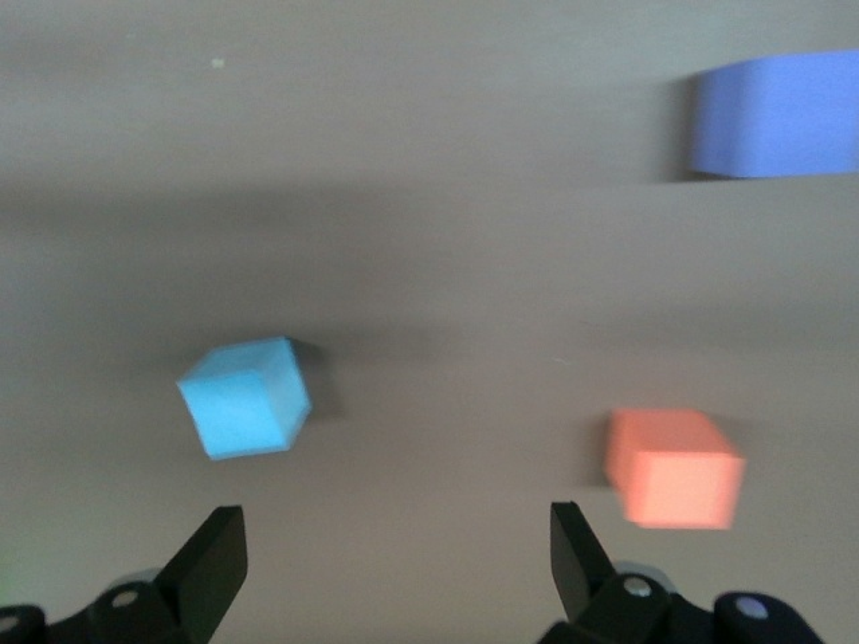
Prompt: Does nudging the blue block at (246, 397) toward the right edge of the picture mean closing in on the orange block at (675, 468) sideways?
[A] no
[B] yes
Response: [B]

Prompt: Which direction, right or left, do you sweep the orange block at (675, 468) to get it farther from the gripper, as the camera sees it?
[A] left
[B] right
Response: [B]

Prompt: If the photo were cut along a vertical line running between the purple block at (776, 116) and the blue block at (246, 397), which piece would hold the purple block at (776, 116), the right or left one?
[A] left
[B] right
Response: [B]

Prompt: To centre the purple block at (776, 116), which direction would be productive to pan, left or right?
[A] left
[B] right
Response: [B]

